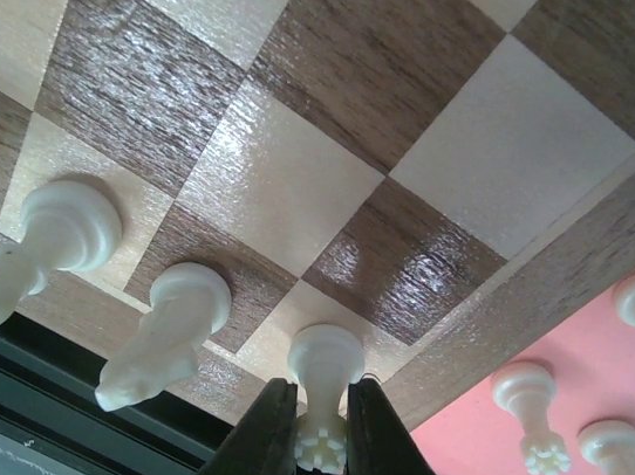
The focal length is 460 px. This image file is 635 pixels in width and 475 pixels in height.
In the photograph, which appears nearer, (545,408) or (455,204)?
(455,204)

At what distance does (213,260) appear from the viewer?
0.099 metres

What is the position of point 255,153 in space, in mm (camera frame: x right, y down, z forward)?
(-11, -16, 86)

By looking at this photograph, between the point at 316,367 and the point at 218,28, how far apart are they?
6.8 centimetres

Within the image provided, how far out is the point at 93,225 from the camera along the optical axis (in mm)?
92

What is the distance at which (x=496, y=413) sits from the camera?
14.4 cm

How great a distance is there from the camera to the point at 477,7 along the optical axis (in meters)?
0.069

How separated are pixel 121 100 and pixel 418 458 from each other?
77mm

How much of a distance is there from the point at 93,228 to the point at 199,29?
44 millimetres

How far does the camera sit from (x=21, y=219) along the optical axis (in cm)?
9.2

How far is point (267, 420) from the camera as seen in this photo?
2.72 inches

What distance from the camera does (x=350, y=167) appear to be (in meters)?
0.085

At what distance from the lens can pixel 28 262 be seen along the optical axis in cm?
7.9

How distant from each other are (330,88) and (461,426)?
0.397 ft

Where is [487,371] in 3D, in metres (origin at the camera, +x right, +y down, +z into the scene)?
(0.040, 0.032, 0.107)

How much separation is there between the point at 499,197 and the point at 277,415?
0.055m

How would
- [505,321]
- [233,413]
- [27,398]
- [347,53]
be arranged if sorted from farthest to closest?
[27,398] > [233,413] > [505,321] > [347,53]

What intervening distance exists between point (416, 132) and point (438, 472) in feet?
0.441

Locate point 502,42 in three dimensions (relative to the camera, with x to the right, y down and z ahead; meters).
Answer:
(0.029, -0.031, 0.071)

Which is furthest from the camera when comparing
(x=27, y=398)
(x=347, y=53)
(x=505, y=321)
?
(x=27, y=398)

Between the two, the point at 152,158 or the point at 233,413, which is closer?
the point at 152,158

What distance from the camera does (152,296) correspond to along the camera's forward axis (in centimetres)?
10.0

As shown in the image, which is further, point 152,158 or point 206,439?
point 206,439
